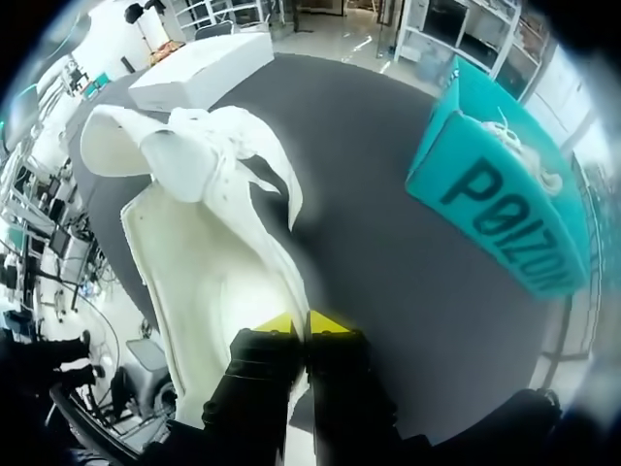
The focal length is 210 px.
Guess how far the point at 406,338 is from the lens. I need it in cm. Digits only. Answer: 21
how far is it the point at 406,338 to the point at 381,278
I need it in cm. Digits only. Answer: 9
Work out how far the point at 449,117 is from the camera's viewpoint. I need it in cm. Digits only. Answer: 13
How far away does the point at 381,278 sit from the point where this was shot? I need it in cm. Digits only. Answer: 24
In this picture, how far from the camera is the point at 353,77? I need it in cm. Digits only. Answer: 37
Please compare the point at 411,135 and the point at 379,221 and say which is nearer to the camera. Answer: point at 379,221
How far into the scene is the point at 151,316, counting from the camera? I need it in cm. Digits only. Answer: 24
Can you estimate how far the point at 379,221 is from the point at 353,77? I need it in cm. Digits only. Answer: 38
